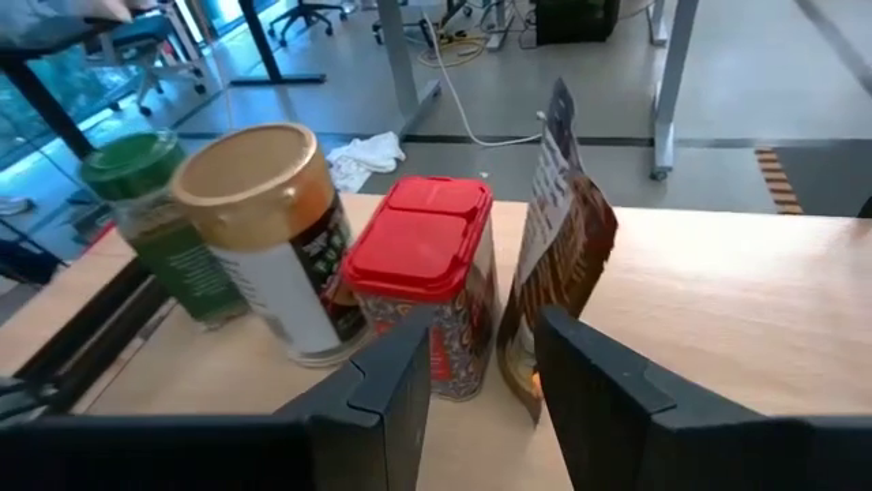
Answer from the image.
If a rail moved the gripper sideways until it reached the tan-lidded jar @ x=304, y=280, would it carry the gripper left or right in the camera image?

Left.

If the tan-lidded jar @ x=304, y=280 is struck on the side facing away from the brown packet @ x=556, y=239, which way does it get knocked from the camera's view, right or left?

Right.

